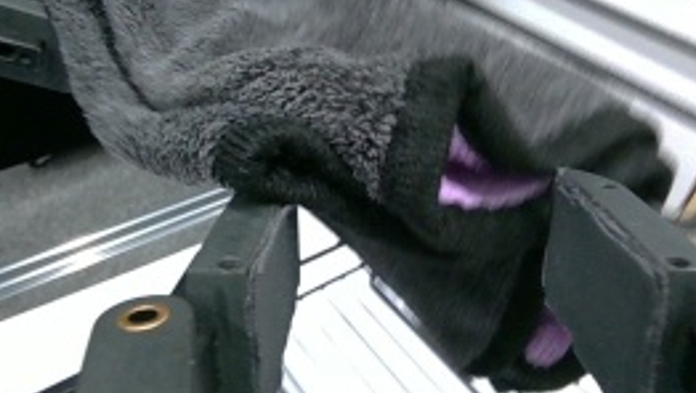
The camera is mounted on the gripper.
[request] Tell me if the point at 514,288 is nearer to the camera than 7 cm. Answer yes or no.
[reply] no
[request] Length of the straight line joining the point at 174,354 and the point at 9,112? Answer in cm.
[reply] about 135.2 cm
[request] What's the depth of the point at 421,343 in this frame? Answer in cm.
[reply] about 41.5 cm
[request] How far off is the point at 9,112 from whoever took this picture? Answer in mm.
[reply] about 1215 mm
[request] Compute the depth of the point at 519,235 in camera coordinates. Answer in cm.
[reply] about 12.0 cm
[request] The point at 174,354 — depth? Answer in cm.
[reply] about 6.3 cm
